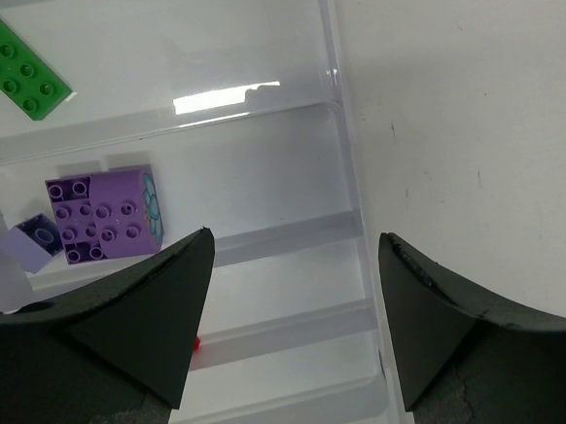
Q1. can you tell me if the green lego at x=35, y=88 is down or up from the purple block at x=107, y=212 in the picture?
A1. Up.

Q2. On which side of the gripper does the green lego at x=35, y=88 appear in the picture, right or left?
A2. Left.

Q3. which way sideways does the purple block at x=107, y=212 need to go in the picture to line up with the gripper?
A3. Right.

